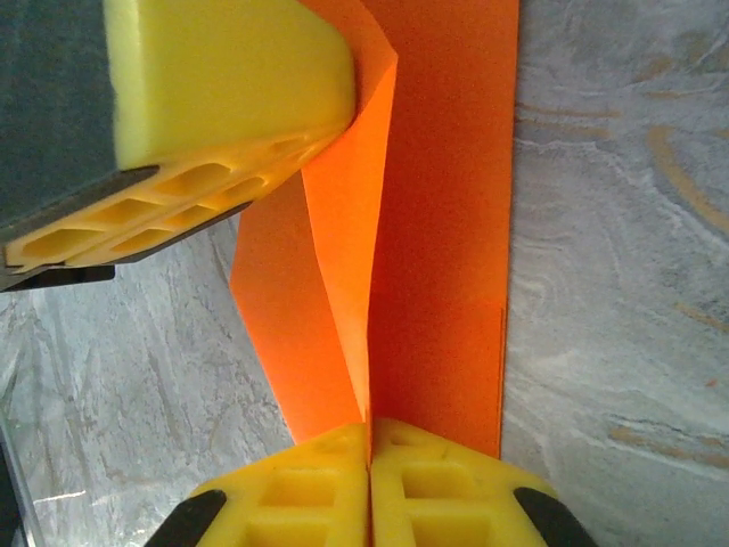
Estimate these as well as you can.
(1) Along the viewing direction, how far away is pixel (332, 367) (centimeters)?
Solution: ~11.4 cm
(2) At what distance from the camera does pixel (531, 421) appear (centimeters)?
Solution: ~8.0 cm
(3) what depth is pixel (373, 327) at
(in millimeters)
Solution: ~98 mm
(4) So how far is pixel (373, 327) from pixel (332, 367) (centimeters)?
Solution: ~2.3 cm
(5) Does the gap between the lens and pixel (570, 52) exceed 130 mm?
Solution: no
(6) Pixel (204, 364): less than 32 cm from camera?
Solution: yes
